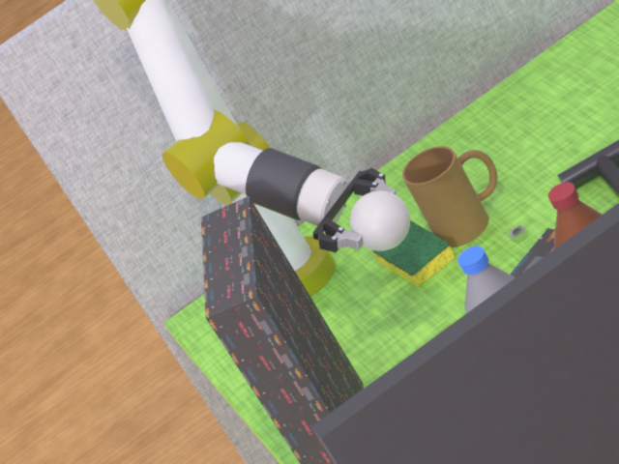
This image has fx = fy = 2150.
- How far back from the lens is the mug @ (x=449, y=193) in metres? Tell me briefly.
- Somewhere near 2.6 meters.
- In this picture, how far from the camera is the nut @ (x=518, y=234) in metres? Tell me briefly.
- About 2.6 meters.
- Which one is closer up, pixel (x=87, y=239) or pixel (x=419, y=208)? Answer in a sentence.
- It looks like pixel (x=419, y=208) is nearer.
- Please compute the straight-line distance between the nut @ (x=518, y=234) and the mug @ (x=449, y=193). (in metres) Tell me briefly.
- 0.1 meters or so.
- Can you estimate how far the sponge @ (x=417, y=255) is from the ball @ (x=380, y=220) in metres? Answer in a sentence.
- It comes to 0.3 meters.
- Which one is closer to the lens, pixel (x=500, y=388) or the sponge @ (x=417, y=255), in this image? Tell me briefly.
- Should be pixel (x=500, y=388).
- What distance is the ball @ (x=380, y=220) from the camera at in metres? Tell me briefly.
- 2.4 meters.
